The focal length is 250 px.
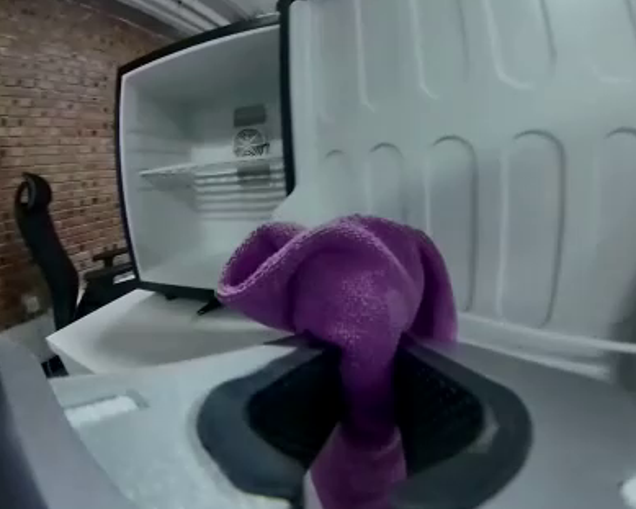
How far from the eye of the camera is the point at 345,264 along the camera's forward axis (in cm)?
9.1

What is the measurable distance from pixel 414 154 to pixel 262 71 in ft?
1.34

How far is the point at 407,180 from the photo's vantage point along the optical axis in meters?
0.18

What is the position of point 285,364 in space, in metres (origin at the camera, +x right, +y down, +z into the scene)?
(-0.011, 0.034, 0.076)

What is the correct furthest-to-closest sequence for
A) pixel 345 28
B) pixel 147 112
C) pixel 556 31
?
pixel 147 112 → pixel 345 28 → pixel 556 31

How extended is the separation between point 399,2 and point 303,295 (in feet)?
0.76

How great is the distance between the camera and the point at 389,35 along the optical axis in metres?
0.15

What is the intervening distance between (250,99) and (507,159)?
53.6 centimetres

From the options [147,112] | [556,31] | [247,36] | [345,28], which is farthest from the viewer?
[147,112]

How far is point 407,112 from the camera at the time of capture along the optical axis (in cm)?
15.9

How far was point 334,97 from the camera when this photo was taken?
21.0 cm

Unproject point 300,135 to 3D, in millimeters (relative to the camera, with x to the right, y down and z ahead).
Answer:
(-22, -122, 238)

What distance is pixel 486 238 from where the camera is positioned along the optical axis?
14.2cm

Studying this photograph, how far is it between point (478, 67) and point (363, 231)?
0.14 meters

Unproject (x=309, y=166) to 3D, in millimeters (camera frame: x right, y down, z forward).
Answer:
(-10, -92, 248)

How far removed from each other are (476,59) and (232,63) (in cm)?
42.9

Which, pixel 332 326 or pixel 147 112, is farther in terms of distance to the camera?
pixel 147 112

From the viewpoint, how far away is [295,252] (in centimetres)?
9.7

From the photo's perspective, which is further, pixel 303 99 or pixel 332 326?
pixel 303 99

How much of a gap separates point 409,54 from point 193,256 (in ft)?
1.97

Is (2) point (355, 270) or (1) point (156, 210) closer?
(2) point (355, 270)

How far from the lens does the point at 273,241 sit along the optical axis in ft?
0.38

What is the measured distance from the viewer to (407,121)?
0.16m
